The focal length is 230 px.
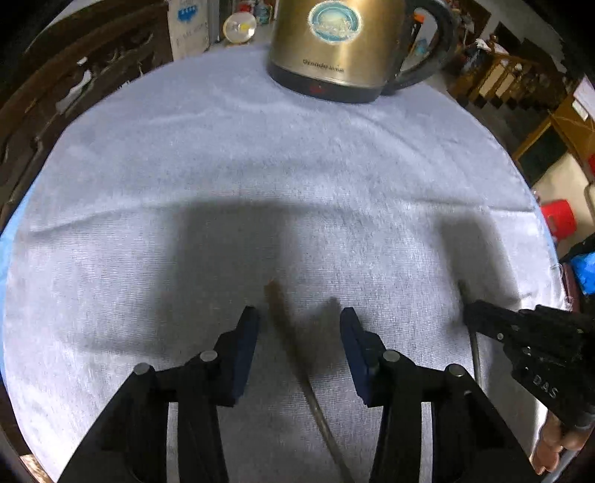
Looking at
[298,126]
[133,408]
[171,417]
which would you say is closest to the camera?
[133,408]

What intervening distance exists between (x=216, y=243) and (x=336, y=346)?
0.318 ft

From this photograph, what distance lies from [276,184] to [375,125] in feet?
0.466

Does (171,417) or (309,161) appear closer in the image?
(171,417)

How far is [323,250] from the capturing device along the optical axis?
14.7 cm

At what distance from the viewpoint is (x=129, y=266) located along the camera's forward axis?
0.124 m

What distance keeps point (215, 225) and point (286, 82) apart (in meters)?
0.200

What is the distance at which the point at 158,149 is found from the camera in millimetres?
161

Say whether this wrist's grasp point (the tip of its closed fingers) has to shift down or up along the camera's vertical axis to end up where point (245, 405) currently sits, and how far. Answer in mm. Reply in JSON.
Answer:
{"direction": "down", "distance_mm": 51}

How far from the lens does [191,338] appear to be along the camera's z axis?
4.59 inches

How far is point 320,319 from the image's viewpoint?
0.430 feet

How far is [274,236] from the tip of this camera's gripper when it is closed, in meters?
0.051

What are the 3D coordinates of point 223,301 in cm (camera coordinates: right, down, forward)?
(-4.3, 2.7, 12.7)

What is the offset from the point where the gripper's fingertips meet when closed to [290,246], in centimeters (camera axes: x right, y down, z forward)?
(-0.4, -4.1, 1.4)

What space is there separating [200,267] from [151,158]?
0.117 meters

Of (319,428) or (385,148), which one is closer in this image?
(319,428)

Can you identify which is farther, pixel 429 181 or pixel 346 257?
pixel 429 181

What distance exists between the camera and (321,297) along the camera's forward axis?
0.446ft

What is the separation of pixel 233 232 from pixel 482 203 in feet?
0.879

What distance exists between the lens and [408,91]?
27.5cm

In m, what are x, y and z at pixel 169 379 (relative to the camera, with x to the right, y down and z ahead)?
(-0.047, 0.046, 0.065)

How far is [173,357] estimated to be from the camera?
11.0 cm

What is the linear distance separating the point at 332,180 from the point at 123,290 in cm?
17.2

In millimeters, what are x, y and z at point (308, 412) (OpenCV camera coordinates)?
(7, 92, 110)

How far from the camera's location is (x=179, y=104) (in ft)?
0.616

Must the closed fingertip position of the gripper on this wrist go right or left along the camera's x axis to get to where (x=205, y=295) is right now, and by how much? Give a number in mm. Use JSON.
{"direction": "left", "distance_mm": 54}

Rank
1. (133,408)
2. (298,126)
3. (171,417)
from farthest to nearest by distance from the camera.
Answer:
(298,126) > (171,417) > (133,408)
